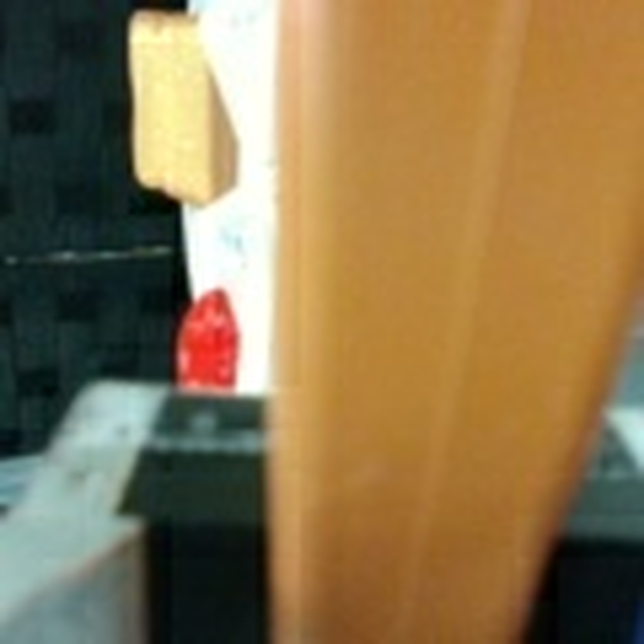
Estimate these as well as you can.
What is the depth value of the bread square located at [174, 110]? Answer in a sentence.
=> The z-distance from the camera to the bread square located at [174, 110] is 0.374 m.
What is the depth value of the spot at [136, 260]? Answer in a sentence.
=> The z-distance from the camera to the spot at [136, 260] is 0.752 m.
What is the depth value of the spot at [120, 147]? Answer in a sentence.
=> The z-distance from the camera to the spot at [120, 147] is 0.693 m.
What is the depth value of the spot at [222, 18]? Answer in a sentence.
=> The z-distance from the camera to the spot at [222, 18] is 0.322 m.
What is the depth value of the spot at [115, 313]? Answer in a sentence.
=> The z-distance from the camera to the spot at [115, 313] is 0.769 m.
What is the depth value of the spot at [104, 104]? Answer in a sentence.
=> The z-distance from the camera to the spot at [104, 104] is 0.669 m.
